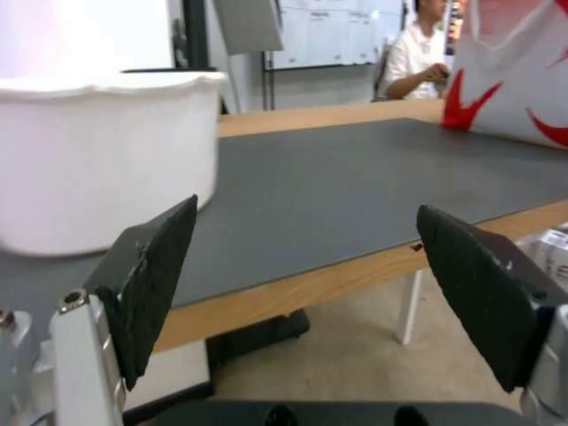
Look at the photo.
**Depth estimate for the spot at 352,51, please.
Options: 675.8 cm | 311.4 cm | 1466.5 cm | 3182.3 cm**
311.4 cm

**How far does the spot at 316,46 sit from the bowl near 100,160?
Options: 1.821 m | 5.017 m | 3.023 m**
3.023 m

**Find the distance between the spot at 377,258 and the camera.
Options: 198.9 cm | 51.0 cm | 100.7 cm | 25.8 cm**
25.8 cm

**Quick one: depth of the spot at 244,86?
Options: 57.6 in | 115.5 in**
115.5 in

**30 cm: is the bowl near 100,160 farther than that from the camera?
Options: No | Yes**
No

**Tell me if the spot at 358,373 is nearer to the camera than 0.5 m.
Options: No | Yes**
No

